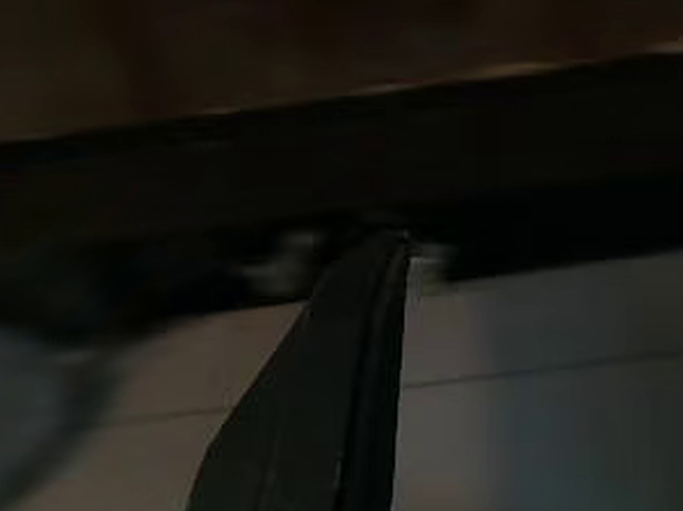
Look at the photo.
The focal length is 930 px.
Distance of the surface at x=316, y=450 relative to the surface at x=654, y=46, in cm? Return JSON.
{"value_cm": 34.3}
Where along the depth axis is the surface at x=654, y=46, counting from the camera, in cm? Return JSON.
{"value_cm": 37.6}
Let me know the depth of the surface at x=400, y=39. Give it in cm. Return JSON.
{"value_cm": 43.3}
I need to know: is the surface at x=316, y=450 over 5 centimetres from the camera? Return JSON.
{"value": true}
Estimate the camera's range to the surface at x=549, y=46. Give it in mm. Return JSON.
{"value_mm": 395}
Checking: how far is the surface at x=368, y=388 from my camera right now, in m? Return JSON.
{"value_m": 0.084}
